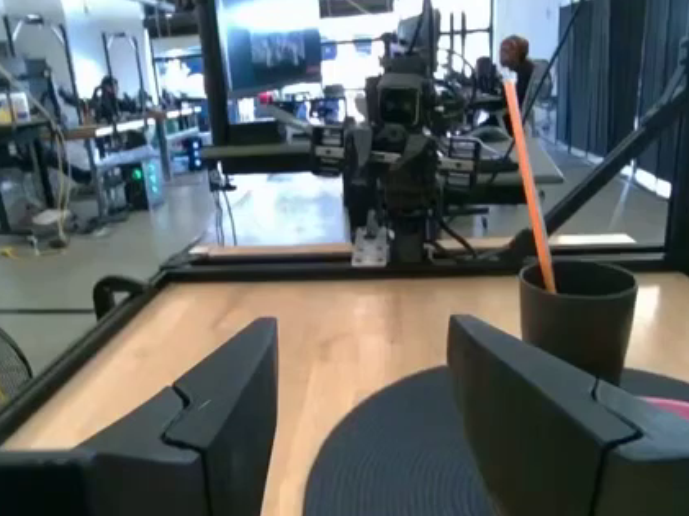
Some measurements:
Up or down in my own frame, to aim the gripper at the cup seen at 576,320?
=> down
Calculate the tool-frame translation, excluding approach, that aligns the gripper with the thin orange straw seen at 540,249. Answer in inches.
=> right 6.6 inches, then down 3.6 inches
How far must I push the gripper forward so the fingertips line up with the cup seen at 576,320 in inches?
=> 8.4 inches
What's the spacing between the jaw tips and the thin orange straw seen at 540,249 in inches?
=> 13.5 inches
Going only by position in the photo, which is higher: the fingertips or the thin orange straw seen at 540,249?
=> the thin orange straw seen at 540,249
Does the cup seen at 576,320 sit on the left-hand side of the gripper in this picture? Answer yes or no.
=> no
